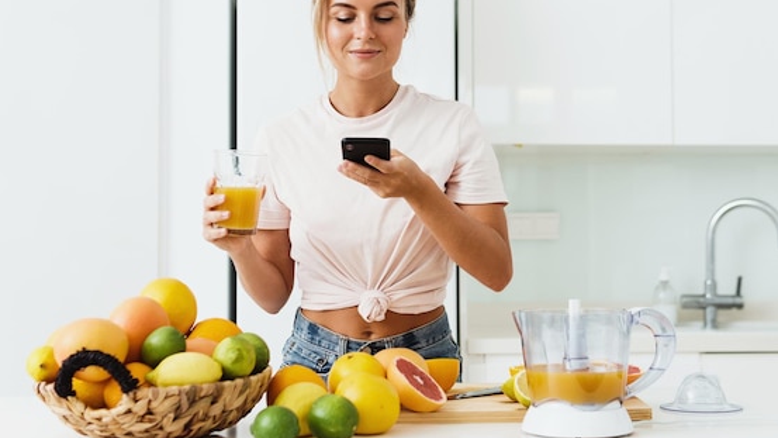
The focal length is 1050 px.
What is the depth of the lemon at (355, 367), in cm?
136.0
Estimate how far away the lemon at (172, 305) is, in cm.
135.5
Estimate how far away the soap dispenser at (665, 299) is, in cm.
324.0
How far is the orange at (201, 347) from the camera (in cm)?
128.2
